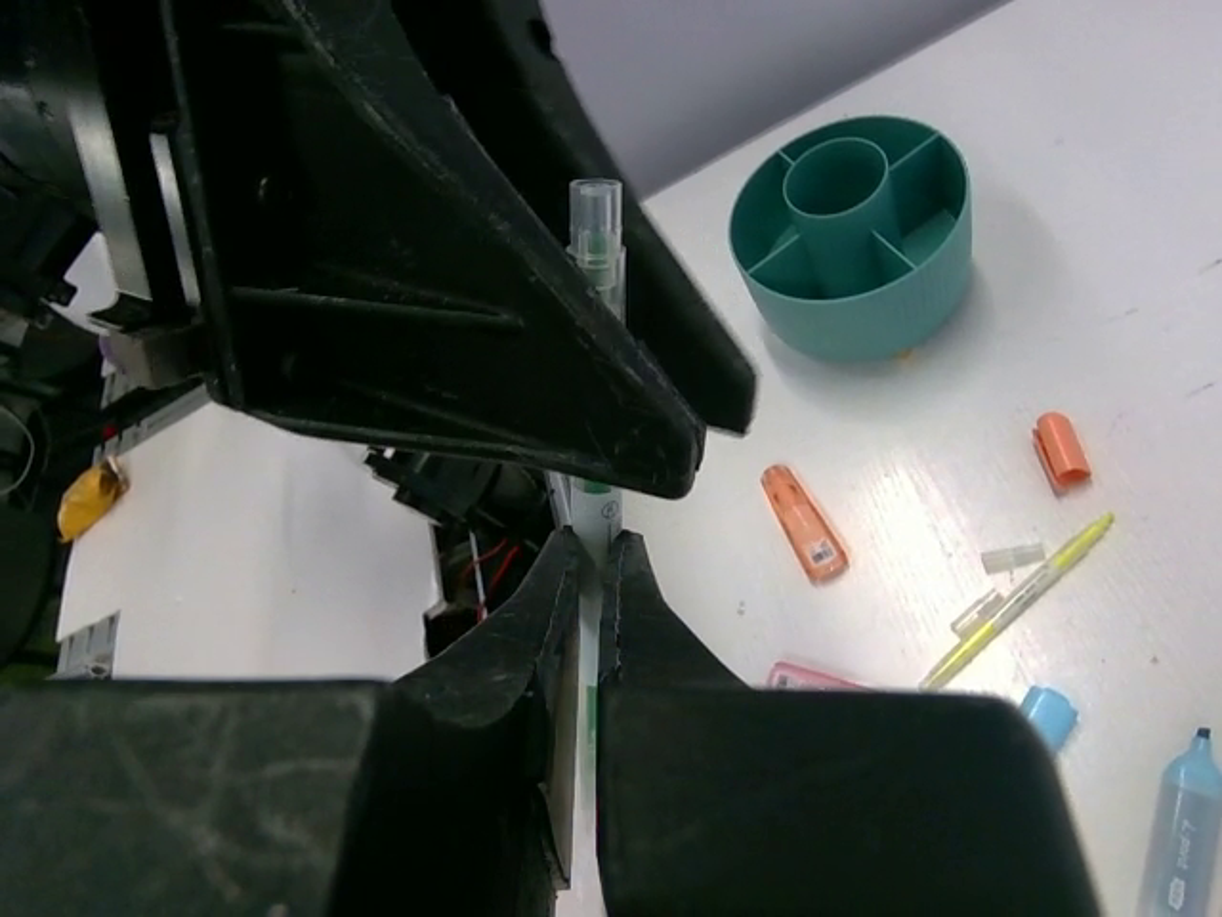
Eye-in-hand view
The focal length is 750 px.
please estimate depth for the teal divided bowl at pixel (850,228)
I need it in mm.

445 millimetres.

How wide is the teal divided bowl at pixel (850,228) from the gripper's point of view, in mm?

149 millimetres.

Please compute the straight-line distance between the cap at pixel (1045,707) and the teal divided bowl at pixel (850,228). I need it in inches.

11.2 inches.

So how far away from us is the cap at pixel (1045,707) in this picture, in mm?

379 millimetres.

